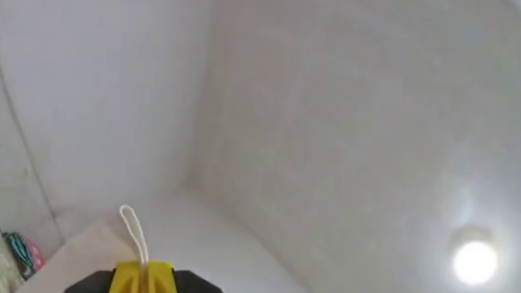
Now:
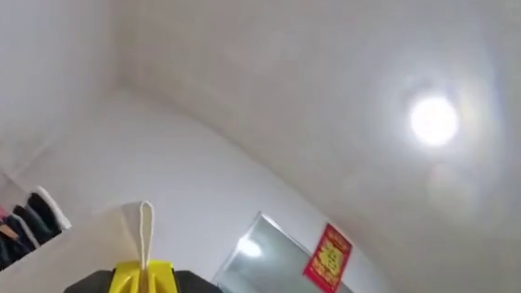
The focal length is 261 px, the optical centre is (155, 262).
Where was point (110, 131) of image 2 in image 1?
[170, 228]
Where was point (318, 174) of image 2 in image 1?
out of view
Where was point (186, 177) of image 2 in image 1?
[232, 290]
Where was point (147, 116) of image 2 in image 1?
[207, 222]
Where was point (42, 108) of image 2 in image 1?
[114, 191]
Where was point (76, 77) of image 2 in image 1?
[152, 170]
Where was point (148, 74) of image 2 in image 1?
[217, 182]
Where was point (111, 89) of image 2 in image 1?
[180, 187]
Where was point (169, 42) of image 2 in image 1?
[244, 157]
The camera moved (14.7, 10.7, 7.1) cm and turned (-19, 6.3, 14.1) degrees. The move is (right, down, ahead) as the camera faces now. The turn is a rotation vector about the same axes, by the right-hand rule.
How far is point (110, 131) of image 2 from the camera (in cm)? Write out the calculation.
Match in image 1: (170, 228)
Lens distortion: too large to triangulate
Depth ≈ 280.3 cm
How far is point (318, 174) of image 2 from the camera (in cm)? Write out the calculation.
Match in image 1: out of view, so can't triangulate
Depth ≈ 235.9 cm
